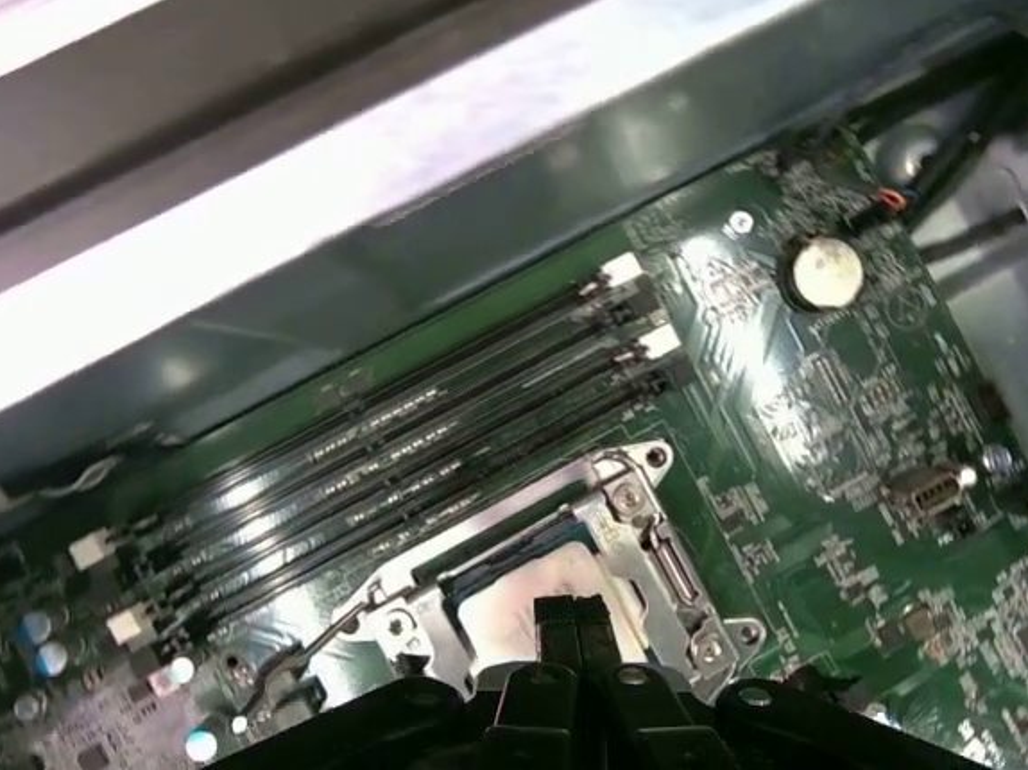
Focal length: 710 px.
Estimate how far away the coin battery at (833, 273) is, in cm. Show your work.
Physical size: about 2.2 cm
Endpoints: (787, 273), (864, 273)
Size in the image = 864 - 787 = 77 px
Depth = focal length * physical size / size in the image = 710 * 2.2 / 77 = 20.3 cm
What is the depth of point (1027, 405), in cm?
21.8
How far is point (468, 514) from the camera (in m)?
0.192
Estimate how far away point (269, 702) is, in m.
0.184
